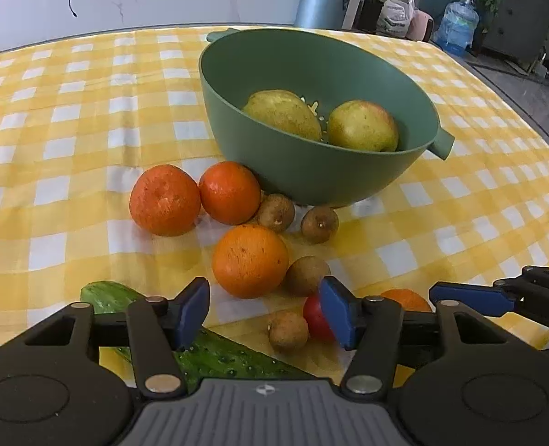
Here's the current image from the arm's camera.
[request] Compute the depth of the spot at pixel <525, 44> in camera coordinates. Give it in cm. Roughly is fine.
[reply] roughly 232 cm
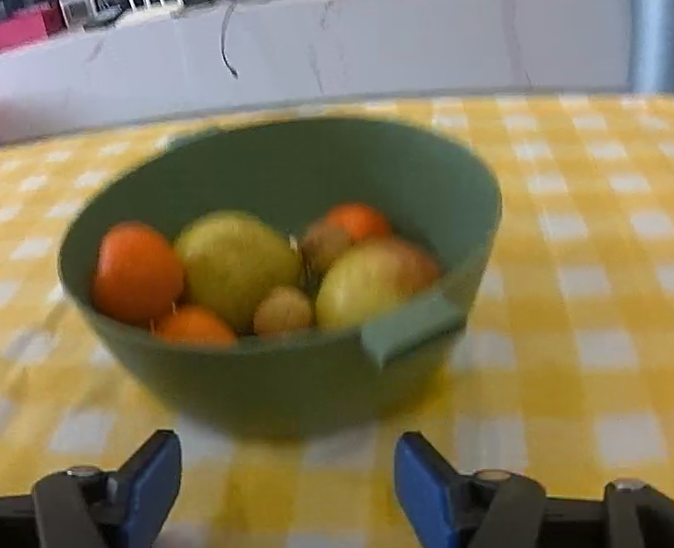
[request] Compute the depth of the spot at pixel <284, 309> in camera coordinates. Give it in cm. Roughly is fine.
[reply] roughly 26 cm
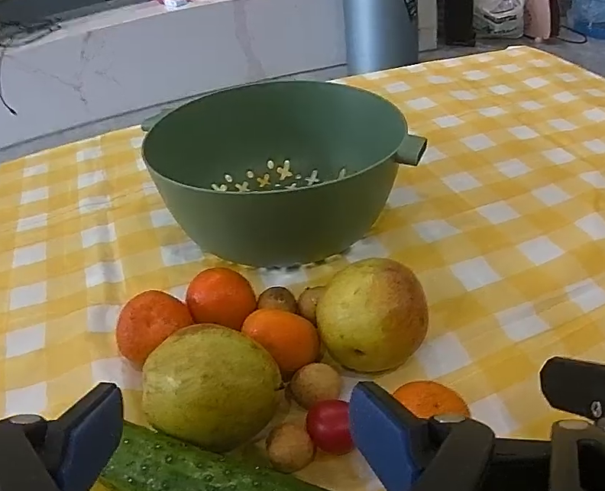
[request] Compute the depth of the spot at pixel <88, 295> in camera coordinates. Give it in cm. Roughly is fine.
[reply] roughly 39 cm
